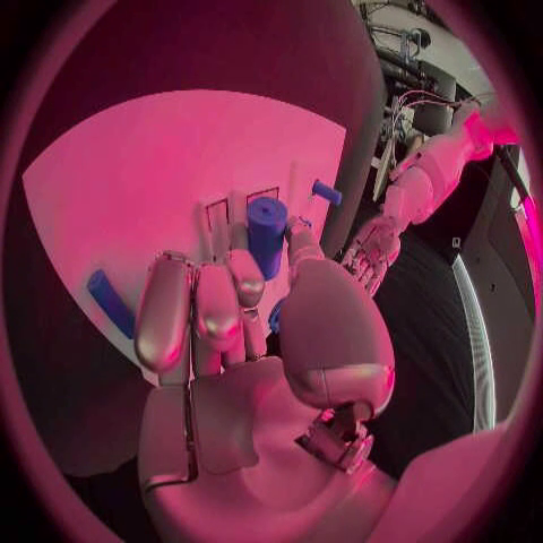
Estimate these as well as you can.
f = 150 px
Input: depth check: the surface at 218,163 beyond the surface at 147,135? Reply YES or NO.
Output: YES
Input: depth check: the surface at 259,151 beyond the surface at 363,127? Reply YES or NO.
Output: NO
Input: depth check: the surface at 177,170 beyond the surface at 253,151? Reply YES or NO.
Output: NO
